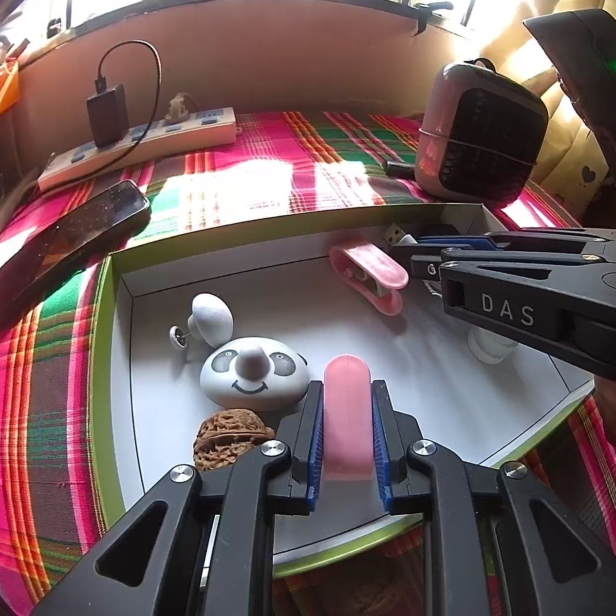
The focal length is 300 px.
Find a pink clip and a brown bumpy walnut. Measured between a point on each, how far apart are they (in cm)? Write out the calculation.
Pink clip: at (358, 261), depth ≈ 15.1 cm
Brown bumpy walnut: at (228, 434), depth ≈ 8.7 cm
Offset across the image ≈ 8.0 cm
Depth offset = 15.1 - 8.7 = 6.4 cm
Straight-line distance = √(offset across the image² + depth offset²) = √(8.0² + 6.4²) = 10.2 cm
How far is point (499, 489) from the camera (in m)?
0.061
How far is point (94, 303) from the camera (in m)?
0.136
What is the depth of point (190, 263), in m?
0.143
